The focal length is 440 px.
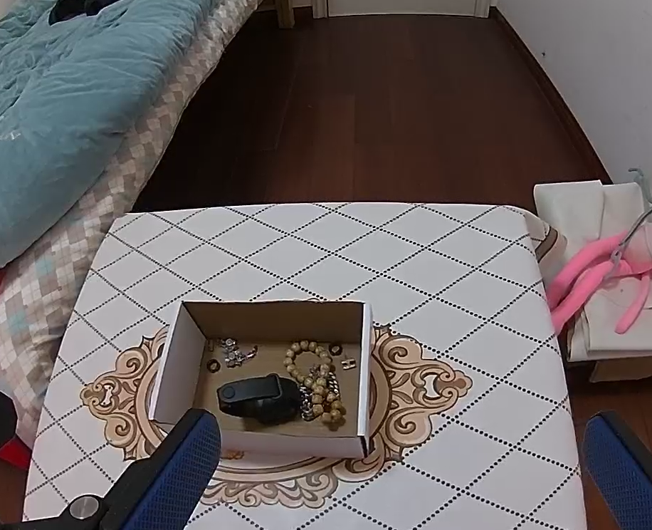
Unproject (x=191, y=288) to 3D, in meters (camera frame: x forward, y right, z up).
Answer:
(0.493, -0.157, -0.026)

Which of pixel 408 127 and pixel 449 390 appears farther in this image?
pixel 408 127

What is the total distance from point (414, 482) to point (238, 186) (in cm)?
108.2

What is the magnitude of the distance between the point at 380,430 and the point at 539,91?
1.610 m

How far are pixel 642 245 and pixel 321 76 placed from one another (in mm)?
1361

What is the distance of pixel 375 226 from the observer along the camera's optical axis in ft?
1.698

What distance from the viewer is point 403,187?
1.204 metres

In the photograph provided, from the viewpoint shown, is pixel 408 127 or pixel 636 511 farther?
pixel 408 127

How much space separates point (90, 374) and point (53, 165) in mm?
298

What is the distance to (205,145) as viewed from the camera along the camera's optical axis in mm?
1429

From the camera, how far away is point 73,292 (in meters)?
0.545

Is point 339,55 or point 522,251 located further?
point 339,55

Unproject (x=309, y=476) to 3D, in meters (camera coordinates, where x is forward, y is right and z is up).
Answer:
(0.351, -0.020, -0.182)

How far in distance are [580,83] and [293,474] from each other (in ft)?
4.563

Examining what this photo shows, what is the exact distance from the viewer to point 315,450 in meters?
0.338

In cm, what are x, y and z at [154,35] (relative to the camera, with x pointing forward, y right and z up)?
(74.8, -36.0, 45.5)

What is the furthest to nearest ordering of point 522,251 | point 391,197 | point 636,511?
point 391,197, point 522,251, point 636,511

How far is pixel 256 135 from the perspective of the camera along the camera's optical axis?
1.432 m

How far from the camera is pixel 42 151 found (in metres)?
0.515

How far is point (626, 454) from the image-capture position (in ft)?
0.240

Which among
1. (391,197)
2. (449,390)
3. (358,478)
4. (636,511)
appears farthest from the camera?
(391,197)

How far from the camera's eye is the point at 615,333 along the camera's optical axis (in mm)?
636

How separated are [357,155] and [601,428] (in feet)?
4.181
